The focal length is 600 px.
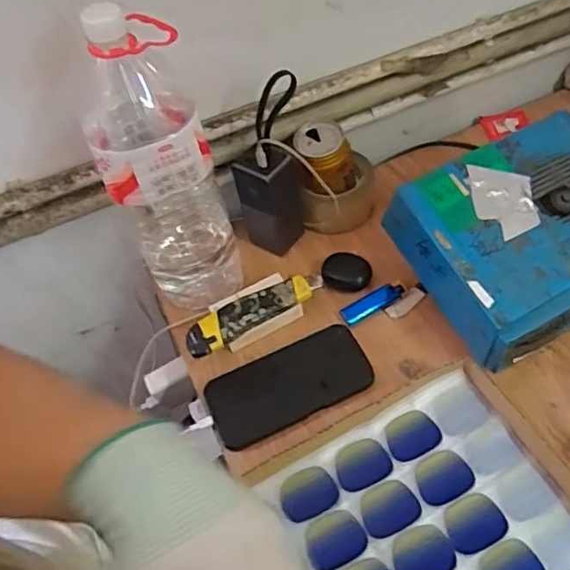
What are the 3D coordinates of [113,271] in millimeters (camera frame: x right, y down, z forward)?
(-212, -19, 787)

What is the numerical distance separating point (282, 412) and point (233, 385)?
0.205ft

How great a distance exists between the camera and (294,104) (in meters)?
0.70

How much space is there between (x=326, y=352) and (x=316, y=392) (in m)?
0.04

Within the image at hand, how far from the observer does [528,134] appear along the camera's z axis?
0.62 meters

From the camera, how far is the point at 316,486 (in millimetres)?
534

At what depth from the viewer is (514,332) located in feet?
1.74

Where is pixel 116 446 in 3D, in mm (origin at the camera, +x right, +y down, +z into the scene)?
(-78, 76, 296)

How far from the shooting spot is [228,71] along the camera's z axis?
24.71 inches

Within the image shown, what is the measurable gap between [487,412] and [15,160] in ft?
1.69

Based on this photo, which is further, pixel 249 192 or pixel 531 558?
pixel 249 192

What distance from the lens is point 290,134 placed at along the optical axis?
0.70 m

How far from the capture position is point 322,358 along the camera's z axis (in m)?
0.63

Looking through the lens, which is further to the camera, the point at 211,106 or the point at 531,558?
the point at 211,106

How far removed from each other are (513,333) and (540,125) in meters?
0.25

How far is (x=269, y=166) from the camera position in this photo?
2.121ft

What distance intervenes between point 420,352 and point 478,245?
0.14m

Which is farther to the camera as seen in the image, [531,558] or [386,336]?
[386,336]

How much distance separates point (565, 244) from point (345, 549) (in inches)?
13.79

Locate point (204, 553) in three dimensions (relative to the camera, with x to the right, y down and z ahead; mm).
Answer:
(-32, 112, 258)

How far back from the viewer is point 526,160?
61.2cm
